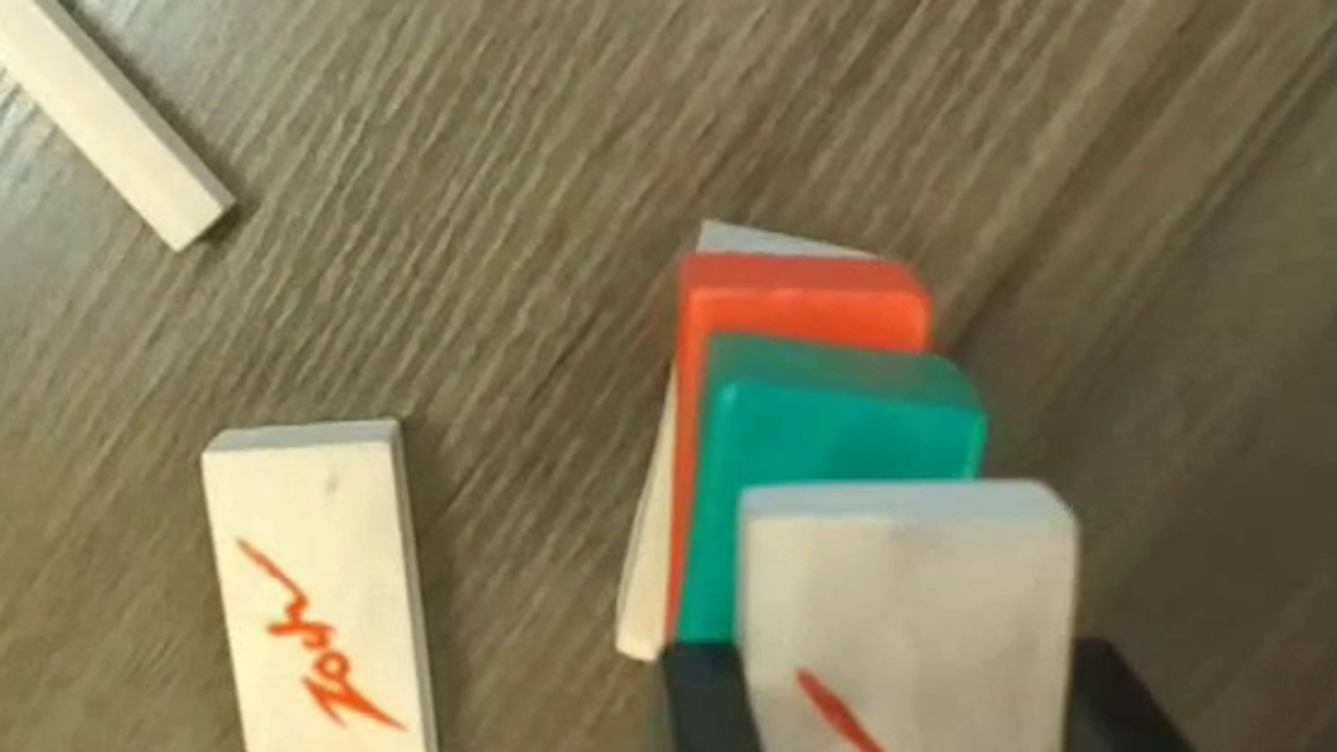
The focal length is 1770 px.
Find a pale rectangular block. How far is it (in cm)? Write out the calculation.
Pixel: (303, 482)
Edge pixels: (229, 626), (418, 602)
Size in pixels = √((418 − 229)² + (626 − 602)²) = 191 px
Actual size ≈ 2.9 cm
Depth = focal length × actual size / size in pixels = 1770 × 2.9 / 191 = 26.9 cm
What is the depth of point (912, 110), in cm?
25.7
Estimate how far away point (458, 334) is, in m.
0.27
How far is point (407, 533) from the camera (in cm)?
27.4
